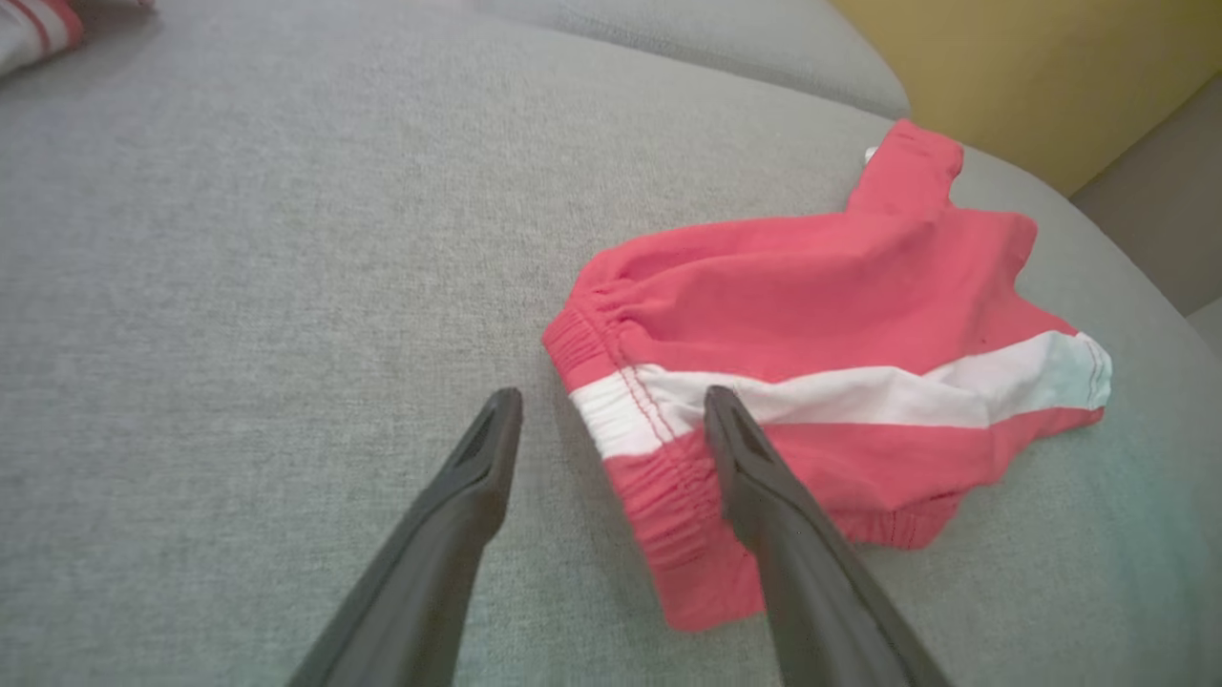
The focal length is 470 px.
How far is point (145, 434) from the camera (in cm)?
11.6
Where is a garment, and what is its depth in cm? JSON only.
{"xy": [846, 313], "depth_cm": 17.0}
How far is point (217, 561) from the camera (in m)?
0.110
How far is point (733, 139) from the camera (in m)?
0.281
